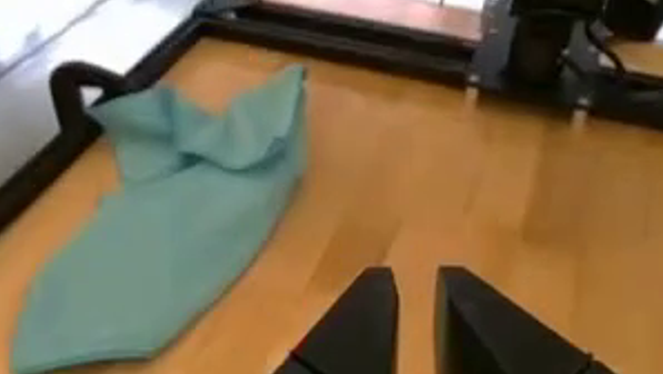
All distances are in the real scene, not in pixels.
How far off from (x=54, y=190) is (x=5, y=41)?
226.5 cm

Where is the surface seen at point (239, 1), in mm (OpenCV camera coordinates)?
(-109, -219, 852)

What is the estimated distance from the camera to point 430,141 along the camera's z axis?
26.83 inches

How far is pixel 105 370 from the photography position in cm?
46.8

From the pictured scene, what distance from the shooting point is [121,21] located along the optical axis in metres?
2.753

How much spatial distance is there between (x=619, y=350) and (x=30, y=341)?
1.304 ft

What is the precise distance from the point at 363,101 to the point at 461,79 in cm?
10.7

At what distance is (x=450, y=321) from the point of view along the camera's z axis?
0.090 meters

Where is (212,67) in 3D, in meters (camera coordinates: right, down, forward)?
(-0.126, -0.126, 0.765)

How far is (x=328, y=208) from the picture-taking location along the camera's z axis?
601 mm

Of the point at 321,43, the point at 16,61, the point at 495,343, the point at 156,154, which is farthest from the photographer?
the point at 16,61

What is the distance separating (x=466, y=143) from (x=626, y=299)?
8.49 inches

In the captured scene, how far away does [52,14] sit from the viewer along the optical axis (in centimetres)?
277.5

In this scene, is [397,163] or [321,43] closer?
[397,163]

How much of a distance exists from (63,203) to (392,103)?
12.87 inches

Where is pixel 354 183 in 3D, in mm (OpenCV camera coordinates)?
(20, -3, 626)

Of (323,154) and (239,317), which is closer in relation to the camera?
(239,317)

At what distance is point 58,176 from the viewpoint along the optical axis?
0.622 metres

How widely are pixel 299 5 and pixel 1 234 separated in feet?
1.444

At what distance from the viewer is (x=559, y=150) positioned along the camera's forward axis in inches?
26.60

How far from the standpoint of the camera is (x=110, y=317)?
0.488m

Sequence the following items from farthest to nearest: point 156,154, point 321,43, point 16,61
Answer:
point 16,61, point 321,43, point 156,154

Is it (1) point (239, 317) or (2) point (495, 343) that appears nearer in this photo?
(2) point (495, 343)
